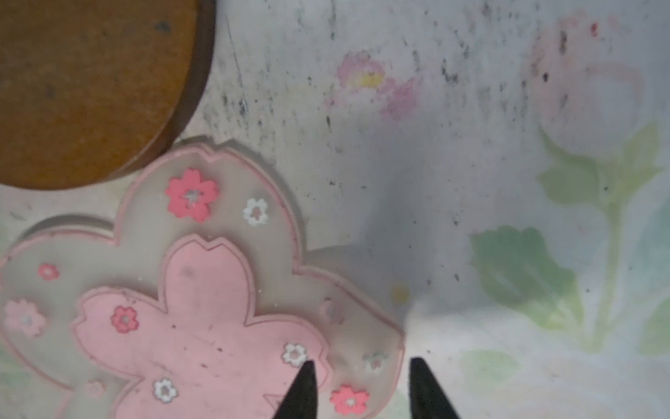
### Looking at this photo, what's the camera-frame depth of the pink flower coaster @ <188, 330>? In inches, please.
4.8 inches

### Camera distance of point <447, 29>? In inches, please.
3.5 inches

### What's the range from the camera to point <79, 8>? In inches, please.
3.6 inches

